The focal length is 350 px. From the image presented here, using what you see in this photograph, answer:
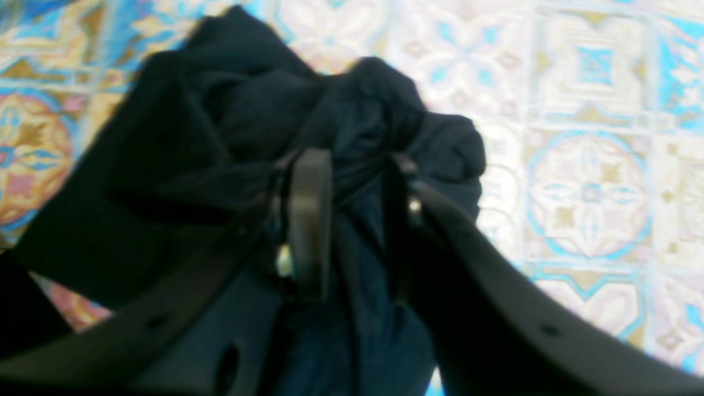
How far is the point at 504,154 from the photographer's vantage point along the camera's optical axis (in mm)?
221

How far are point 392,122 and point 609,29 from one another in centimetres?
17.8

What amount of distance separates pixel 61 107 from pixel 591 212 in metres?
0.324

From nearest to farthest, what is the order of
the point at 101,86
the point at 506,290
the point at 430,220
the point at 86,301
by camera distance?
the point at 506,290, the point at 430,220, the point at 86,301, the point at 101,86

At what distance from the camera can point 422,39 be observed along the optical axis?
0.222 m

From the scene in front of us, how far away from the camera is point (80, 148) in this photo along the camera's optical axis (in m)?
0.197

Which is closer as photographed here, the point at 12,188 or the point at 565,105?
the point at 12,188

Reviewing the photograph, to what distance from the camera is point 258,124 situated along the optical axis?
17.9 cm

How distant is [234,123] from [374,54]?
98 mm

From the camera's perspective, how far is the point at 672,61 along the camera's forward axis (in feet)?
0.788

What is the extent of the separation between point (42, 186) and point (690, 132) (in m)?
0.405

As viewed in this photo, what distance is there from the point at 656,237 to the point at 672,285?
31mm

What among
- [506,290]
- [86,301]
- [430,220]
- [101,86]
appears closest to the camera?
[506,290]

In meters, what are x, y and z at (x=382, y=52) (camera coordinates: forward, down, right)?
(0.218, -0.090, 0.019)

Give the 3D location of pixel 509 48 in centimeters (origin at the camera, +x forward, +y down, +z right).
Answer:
(22.9, -9.8, 10.2)

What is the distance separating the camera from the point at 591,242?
21.9 cm

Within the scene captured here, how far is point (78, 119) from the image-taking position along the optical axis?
0.199 metres

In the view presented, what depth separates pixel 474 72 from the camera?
0.737 feet

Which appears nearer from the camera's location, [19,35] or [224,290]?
[224,290]

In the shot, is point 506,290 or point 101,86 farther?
point 101,86

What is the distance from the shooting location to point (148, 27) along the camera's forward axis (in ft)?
0.678

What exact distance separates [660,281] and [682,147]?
0.091 meters

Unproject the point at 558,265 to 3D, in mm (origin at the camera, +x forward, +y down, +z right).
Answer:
(215, 42, 127)
